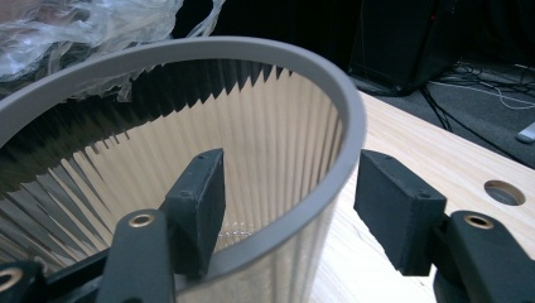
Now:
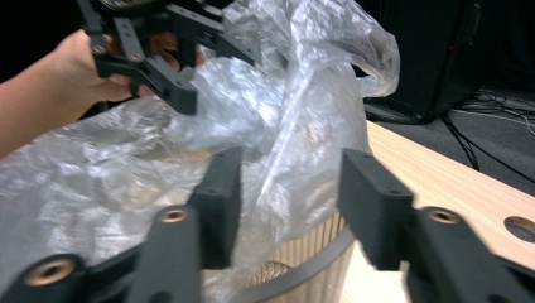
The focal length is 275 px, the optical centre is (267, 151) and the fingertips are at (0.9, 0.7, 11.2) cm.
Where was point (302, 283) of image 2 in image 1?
[263, 256]
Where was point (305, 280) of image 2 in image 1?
[268, 253]
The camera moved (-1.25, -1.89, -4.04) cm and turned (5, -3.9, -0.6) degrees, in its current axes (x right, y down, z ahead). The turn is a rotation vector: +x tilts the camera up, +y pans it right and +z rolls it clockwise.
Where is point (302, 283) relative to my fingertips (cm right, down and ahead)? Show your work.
Match in image 1: (263, 256)
Lens distortion: small
Corrected for the turn = (263, 256) rotated by (-5, 3.9, 0.6) degrees = (281, 285)
Shift in x = 281 - 302 = -21 px
Pixels from centre = 281 - 267 = 14 px
Depth = (focal length × move right - pixels from centre × move ahead) / shift = (275 × (-1.25) - 14 × (-4.04)) / (-21) = (-343.75 - (-56.56)) / (-21) = -287.19 / (-21) = 13.7 cm
Right of the camera = (x - centre x) × depth / focal length = (302 - 267) × 13.7 / 275 = 1.7 cm
Down from the camera = (y - centre y) × depth / focal length = (283 - 151) × 13.7 / 275 = 6.6 cm
From the fingertips = (right, down, depth) - fingertips = (1.7, 6.6, 13.7) - (0.9, 0.7, 11.2) = (0.8, 5.9, 2.5) cm
If I closed now, would that point be between the fingertips? no
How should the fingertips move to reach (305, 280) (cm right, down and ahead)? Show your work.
Match in image 1: (268, 253)
Lens distortion: small
Corrected for the turn = (268, 253) rotated by (-5, 3.9, 0.6) degrees = (286, 282)
Shift in x = 286 - 305 = -19 px
Pixels from centre = 286 - 267 = 19 px
Depth = (focal length × move right - pixels from centre × move ahead) / shift = (275 × (-1.25) - 19 × (-4.04)) / (-19) = (-343.75 - (-76.76)) / (-19) = -266.99 / (-19) = 14.1 cm
Right of the camera = (x - centre x) × depth / focal length = (305 - 267) × 14.1 / 275 = 1.9 cm
Down from the camera = (y - centre y) × depth / focal length = (280 - 151) × 14.1 / 275 = 6.6 cm
From the fingertips = (right, down, depth) - fingertips = (1.9, 6.6, 14.1) - (0.9, 0.7, 11.2) = (1.0, 5.9, 2.9) cm
If I closed now, would that point be between the fingertips? no
